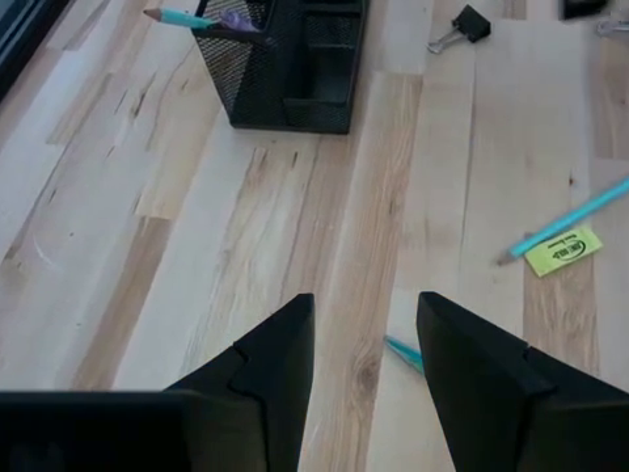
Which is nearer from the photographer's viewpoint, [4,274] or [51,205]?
[4,274]

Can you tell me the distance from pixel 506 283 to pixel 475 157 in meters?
0.107

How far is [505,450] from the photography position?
6.3cm

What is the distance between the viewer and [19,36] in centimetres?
44.7

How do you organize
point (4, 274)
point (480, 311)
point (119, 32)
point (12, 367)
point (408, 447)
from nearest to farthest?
point (408, 447), point (480, 311), point (12, 367), point (4, 274), point (119, 32)

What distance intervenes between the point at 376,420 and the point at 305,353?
0.656 ft

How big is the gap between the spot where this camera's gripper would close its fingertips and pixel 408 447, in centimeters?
18.2

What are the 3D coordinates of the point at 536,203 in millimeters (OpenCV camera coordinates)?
(166, -24, 310)

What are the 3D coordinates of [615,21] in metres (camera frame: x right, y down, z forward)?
(0.279, -0.199, 0.381)

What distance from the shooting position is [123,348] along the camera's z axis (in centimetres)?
30.2

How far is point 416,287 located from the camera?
11.57 inches

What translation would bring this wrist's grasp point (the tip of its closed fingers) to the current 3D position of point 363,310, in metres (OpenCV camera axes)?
(0.020, 0.031, 0.183)

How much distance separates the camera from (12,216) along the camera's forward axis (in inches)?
14.37

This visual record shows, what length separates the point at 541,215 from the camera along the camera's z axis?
0.305 meters

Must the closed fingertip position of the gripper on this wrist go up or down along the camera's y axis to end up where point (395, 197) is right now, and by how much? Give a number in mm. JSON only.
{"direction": "up", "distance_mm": 50}

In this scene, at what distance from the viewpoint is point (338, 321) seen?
290 mm

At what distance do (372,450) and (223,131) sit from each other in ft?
0.917

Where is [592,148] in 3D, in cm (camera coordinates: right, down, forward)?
(22.0, -6.9, 32.5)

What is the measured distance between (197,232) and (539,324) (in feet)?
0.837

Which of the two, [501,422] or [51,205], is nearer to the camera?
[501,422]

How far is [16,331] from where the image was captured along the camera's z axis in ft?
1.042

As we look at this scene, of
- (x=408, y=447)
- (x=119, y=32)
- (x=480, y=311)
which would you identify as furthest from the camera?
(x=119, y=32)

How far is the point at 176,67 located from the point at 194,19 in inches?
6.01

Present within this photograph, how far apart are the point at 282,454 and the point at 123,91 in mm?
429

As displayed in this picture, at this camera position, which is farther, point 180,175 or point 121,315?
point 180,175

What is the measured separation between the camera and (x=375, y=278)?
301 millimetres

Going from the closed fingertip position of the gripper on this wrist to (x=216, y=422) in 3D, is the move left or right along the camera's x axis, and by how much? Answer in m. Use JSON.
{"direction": "left", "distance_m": 0.024}
